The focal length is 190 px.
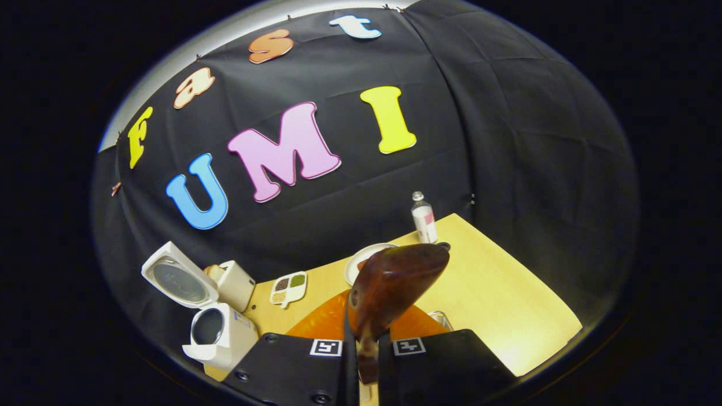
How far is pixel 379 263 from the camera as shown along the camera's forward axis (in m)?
0.063

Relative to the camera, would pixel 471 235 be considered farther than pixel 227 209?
No

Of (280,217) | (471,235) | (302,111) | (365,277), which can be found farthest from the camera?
(280,217)

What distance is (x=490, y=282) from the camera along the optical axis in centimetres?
31.8

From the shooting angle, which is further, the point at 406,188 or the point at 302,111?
the point at 406,188

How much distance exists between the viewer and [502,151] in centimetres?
58.4

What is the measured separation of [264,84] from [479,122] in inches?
36.29

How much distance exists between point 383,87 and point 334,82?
0.196m

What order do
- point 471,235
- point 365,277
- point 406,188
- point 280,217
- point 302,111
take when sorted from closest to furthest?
point 365,277 → point 471,235 → point 302,111 → point 280,217 → point 406,188

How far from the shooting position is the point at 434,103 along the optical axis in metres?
0.672

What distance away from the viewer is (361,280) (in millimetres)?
73

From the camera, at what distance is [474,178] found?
0.799 metres

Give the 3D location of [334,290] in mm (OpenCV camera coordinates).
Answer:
(-85, 304, 510)

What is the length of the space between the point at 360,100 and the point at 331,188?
0.407 m

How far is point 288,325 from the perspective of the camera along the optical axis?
15.86 inches

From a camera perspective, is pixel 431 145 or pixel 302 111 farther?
pixel 431 145

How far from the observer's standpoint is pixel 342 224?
707 millimetres

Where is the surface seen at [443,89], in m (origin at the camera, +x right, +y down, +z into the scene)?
(0.391, -0.629, 0.664)

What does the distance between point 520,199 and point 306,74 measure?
3.475 feet

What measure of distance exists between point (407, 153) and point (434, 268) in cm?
70.2

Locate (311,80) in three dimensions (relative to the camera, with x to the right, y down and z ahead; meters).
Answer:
(-0.194, -0.543, 0.545)

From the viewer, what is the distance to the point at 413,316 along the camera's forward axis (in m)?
0.087

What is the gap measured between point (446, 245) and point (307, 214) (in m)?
0.499
